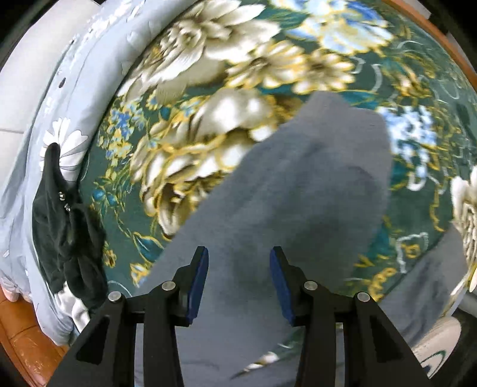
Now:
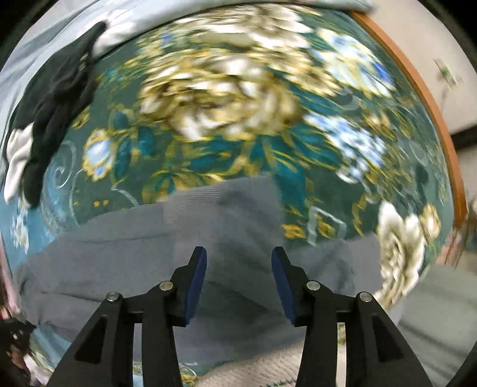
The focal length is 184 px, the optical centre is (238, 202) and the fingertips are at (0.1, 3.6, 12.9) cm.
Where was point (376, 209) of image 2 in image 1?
[449, 194]
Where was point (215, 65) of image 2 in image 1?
[203, 127]
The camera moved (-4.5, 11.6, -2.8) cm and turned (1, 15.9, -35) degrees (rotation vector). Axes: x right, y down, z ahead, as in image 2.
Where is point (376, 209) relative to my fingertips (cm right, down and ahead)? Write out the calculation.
Match in image 1: (449, 194)
Lens distortion: too large to triangulate
Depth ≈ 21.3 cm
Right of the camera ≈ 20.2 cm
Down from the camera ≈ 1.0 cm
From the fingertips = (right, down, depth) - fingertips = (20.2, 1.0, 21.3) - (0.1, 3.6, 12.9) = (20.1, -2.6, 8.4) cm
Between the fingers? no
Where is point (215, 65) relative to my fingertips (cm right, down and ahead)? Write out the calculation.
Match in image 1: (203, 127)
Lens distortion: too large to triangulate
Depth ≈ 21.2 cm
Right of the camera ≈ -3.4 cm
Down from the camera ≈ -20.0 cm
From the fingertips = (right, down, depth) - fingertips = (-3.4, -20.0, 21.2) - (0.1, 3.6, 12.9) = (-3.5, -23.6, 8.3) cm
Between the fingers? no
